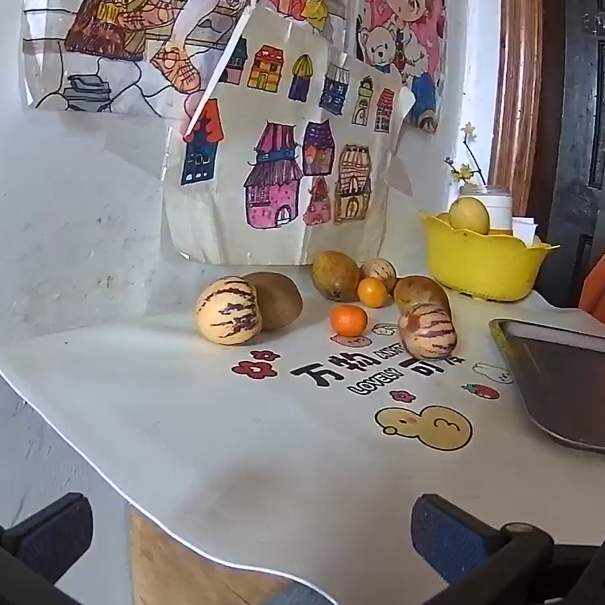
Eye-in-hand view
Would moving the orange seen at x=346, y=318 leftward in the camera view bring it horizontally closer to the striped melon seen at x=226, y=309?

Yes

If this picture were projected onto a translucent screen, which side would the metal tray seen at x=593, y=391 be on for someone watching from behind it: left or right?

Left

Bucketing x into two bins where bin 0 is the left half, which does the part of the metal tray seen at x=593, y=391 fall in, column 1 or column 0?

Column 1

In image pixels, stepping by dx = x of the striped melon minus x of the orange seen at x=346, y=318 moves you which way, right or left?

Left

